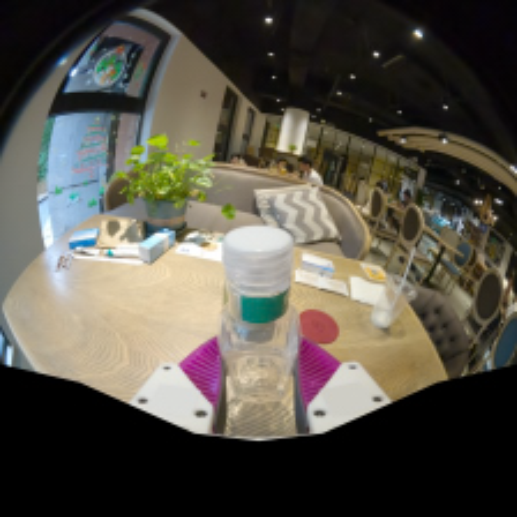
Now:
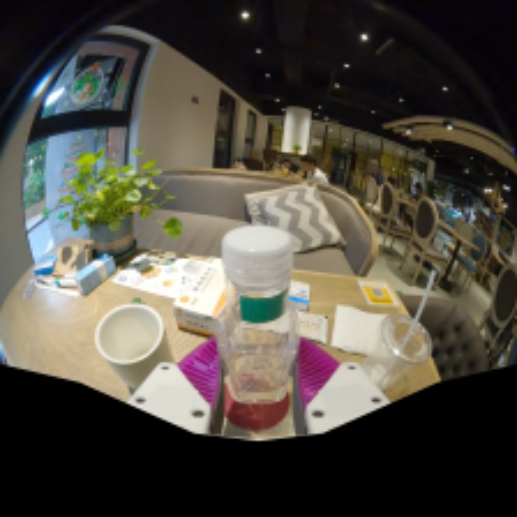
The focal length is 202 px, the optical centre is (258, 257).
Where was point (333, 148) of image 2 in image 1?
[326, 150]
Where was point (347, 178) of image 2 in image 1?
[337, 180]
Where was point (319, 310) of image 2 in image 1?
[339, 278]
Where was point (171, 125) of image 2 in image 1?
[181, 117]
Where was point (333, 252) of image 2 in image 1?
[331, 246]
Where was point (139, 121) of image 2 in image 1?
[154, 110]
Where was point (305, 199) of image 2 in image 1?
[309, 199]
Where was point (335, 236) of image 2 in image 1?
[333, 232]
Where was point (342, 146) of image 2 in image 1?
[335, 148]
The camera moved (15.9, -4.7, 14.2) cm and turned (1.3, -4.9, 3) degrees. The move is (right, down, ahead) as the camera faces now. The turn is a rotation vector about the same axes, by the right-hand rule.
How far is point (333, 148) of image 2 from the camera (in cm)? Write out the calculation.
Match in image 1: (326, 150)
Lens distortion: too large to triangulate
Depth ~ 502.3 cm
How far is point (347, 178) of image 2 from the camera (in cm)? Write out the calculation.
Match in image 1: (337, 180)
Lens distortion: too large to triangulate
Depth ~ 528.8 cm
